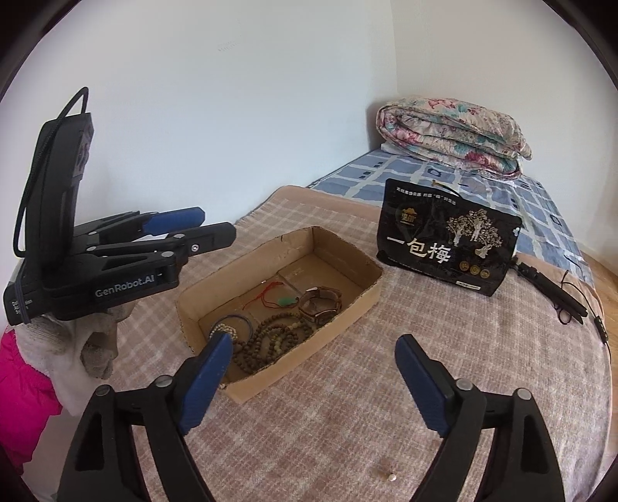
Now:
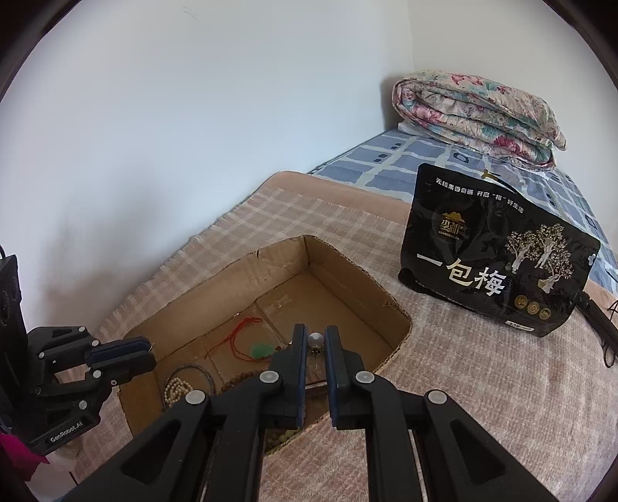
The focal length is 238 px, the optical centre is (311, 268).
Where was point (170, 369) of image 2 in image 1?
[214, 320]
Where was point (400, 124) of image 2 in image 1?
[383, 145]
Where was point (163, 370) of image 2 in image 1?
[208, 321]
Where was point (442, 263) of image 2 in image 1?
[404, 242]
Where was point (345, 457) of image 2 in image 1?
[348, 365]
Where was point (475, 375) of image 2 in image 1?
[434, 315]
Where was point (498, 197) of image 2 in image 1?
[438, 196]
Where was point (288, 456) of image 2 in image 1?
[308, 368]
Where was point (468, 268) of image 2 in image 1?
[422, 244]
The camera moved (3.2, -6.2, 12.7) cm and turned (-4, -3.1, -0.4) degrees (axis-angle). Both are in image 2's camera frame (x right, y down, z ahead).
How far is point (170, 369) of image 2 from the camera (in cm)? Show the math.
Match in image 1: (214, 320)
Lens distortion: too large to triangulate
Depth by eye ≈ 22.2 cm
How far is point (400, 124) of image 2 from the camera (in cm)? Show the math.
Match in image 1: (383, 145)
Lens distortion: too large to triangulate
Depth by eye ≈ 80.4 cm
